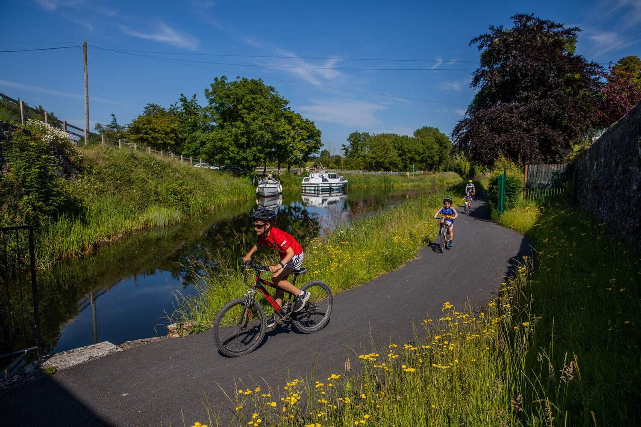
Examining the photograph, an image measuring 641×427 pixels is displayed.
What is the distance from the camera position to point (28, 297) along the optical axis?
29.8 ft

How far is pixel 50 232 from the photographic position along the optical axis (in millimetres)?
12289

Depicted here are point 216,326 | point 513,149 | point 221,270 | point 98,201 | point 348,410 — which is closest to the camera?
point 348,410

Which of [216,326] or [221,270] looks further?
[221,270]

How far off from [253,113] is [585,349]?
141 ft

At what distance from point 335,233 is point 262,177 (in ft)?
115

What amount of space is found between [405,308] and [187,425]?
411 cm

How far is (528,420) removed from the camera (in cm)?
269

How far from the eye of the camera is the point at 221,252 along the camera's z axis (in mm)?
14102

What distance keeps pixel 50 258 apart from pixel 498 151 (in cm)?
2294

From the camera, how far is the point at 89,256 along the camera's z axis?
13.0 meters

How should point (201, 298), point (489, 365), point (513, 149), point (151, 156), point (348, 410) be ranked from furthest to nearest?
point (151, 156)
point (513, 149)
point (201, 298)
point (489, 365)
point (348, 410)

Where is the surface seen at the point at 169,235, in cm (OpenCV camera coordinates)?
(-732, 108, 1764)

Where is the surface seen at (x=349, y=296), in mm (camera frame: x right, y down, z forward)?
(583, 1672, 7383)

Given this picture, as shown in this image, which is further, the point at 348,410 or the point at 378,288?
the point at 378,288

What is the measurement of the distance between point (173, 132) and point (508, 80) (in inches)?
1816

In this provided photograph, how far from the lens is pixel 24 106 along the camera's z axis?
18922 mm

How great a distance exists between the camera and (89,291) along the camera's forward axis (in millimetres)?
9820

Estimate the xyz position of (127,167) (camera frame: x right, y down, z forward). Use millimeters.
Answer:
(-12524, -3010, 23703)

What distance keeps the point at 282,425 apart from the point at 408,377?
1.20m

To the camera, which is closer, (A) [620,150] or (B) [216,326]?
(B) [216,326]

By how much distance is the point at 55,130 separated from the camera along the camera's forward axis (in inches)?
808

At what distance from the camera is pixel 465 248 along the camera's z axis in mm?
11383
